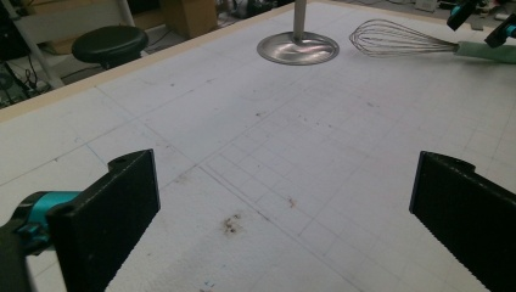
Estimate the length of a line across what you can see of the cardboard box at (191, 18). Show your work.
True size: about 46.8 cm
Edges: (164, 18), (216, 18)
Apparent size = 216 - 164 = 52 px
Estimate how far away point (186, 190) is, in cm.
25.2
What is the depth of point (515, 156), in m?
0.268
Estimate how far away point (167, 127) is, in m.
0.326
